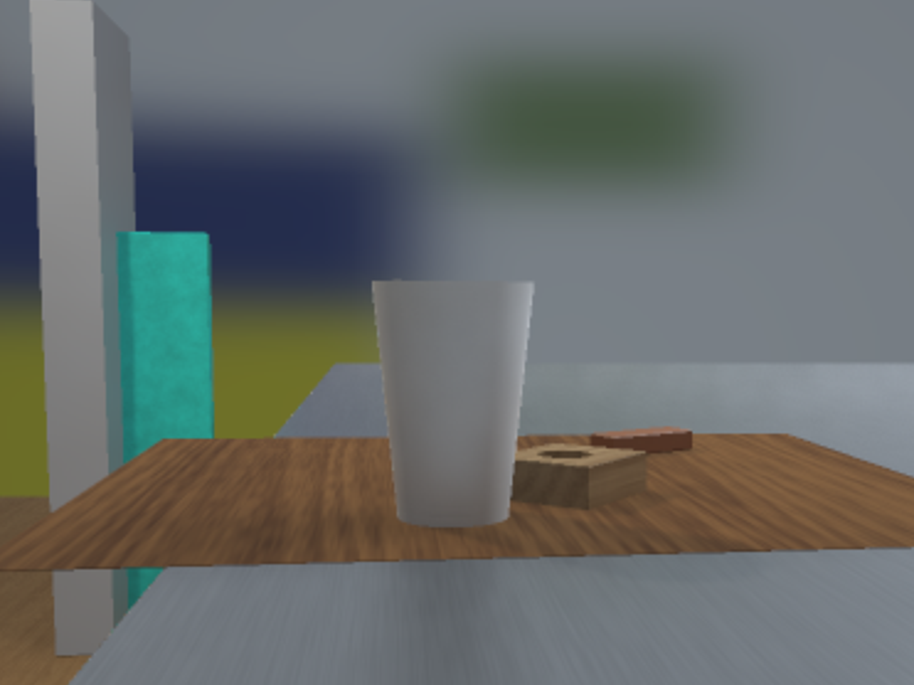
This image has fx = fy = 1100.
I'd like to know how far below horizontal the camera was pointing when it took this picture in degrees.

2

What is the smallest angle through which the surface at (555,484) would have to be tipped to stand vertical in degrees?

0

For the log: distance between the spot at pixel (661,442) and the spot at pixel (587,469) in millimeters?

195

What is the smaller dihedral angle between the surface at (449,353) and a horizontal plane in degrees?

84

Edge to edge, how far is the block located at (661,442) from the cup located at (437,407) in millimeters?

171

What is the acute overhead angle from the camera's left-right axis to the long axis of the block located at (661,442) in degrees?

33

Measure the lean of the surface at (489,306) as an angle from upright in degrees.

6

